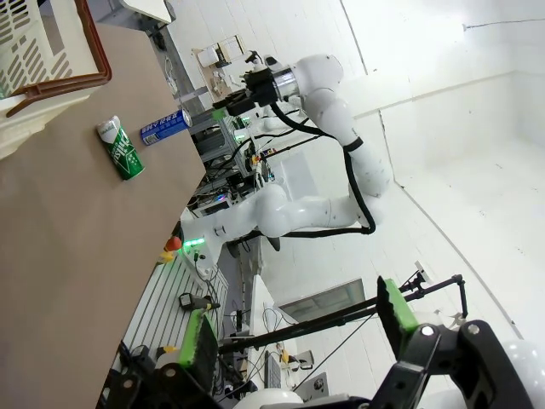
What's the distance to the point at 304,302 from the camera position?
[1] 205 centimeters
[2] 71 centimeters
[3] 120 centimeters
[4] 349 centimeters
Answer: [3]
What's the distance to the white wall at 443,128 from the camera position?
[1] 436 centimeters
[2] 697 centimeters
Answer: [1]
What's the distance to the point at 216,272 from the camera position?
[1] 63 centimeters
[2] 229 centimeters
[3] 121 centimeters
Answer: [3]
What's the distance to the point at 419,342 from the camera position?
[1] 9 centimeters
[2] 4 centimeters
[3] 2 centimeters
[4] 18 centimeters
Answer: [1]
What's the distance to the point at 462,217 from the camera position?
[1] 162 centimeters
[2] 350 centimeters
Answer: [2]
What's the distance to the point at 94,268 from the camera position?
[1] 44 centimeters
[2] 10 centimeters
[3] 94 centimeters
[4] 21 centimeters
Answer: [1]
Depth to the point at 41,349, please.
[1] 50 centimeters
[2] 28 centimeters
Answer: [2]
